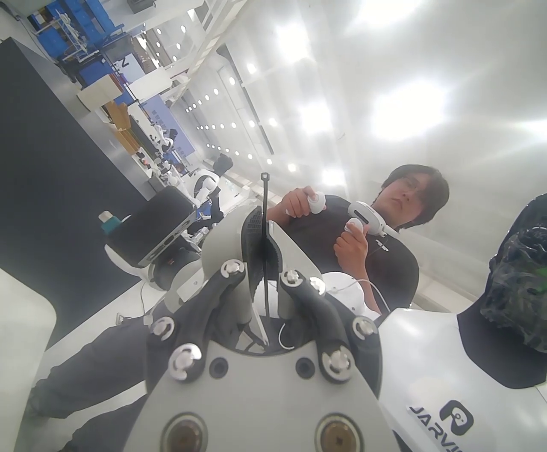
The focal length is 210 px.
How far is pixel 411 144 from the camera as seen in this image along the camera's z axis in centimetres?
353.4

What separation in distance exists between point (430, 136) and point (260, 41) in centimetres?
440.0

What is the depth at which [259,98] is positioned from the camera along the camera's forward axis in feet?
18.93

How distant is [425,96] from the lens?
2.98m

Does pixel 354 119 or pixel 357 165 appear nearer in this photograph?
pixel 354 119

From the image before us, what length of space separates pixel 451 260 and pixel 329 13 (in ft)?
17.02

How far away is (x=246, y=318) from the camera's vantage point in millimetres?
100

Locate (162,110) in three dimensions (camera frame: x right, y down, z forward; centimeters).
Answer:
(-300.2, -332.1, 576.0)

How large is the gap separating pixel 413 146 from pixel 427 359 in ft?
14.28

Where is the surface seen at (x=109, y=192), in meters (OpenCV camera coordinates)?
(-0.476, -0.100, 0.603)

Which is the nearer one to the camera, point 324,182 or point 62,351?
point 62,351

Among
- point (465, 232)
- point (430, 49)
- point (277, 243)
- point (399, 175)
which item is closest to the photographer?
point (277, 243)

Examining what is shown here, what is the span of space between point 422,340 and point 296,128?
5864mm

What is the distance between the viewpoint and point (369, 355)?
0.07 m

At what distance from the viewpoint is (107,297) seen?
2.373ft

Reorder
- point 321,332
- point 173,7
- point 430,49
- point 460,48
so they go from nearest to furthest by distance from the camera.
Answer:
1. point 321,332
2. point 460,48
3. point 430,49
4. point 173,7

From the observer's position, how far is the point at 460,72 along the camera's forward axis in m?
2.46

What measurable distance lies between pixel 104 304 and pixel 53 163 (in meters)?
0.51

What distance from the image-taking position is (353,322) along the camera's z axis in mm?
73

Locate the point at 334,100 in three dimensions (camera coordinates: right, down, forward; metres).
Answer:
(1.447, -2.622, 4.216)

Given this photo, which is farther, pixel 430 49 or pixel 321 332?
pixel 430 49

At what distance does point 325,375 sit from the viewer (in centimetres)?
5.5

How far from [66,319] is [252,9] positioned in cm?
642.0
